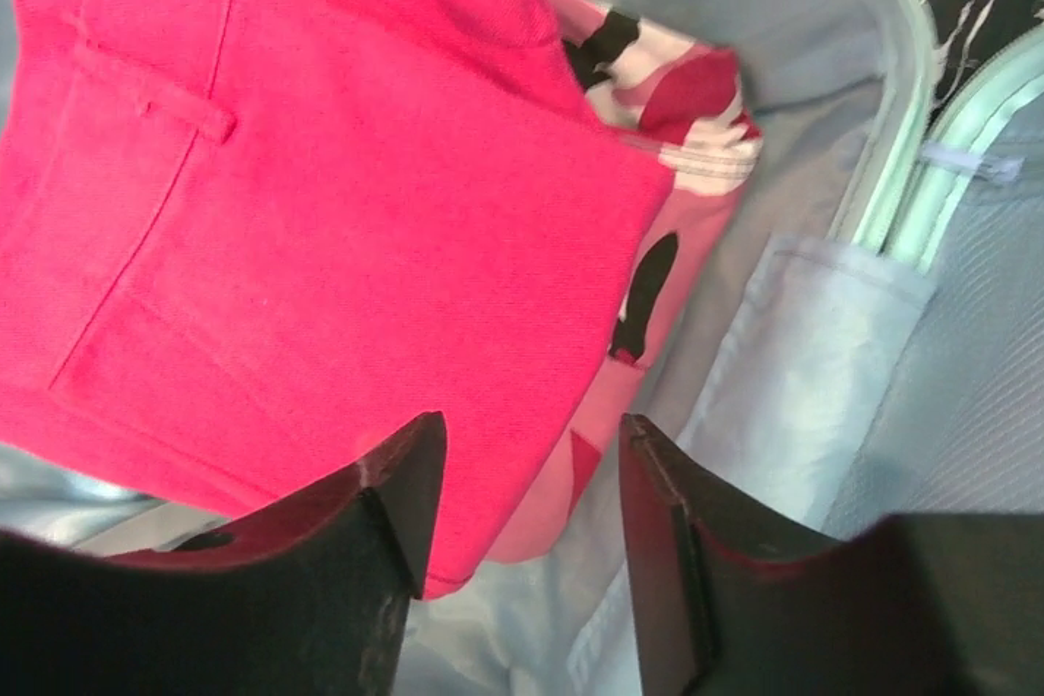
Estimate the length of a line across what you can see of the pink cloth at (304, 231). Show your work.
True size ≈ 24.3 cm
Edges: (8, 126), (608, 340)
Apparent size = √((608 − 8)² + (340 − 126)²) = 637 px
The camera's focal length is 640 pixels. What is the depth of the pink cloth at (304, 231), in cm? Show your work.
Depth = focal length × true size / apparent size = 640 × 24.3 / 637 = 24.4 cm
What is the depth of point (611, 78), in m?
0.291
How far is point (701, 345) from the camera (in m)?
0.321
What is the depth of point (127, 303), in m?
0.248
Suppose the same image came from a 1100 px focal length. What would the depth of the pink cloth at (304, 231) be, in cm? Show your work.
Depth = focal length × true size / apparent size = 1100 × 24.3 / 637 = 42.0 cm
